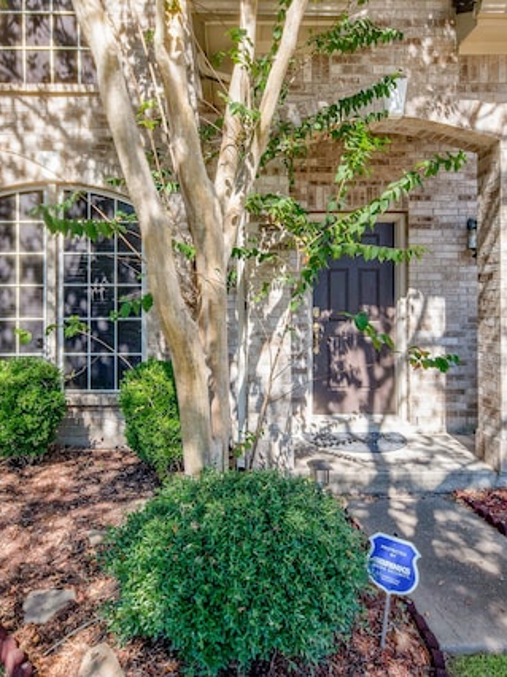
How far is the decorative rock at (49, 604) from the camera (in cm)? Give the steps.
Edge pixels: (22, 605), (75, 600)
Actual size ≈ 28.8 cm
Size in pixels = √((75 − 22)² + (605 − 600)²) = 53 px
Focal length ≈ 520 px
Depth = focal length × actual size ÷ size in pixels = 520 × 28.8 ÷ 53 = 282.6 cm
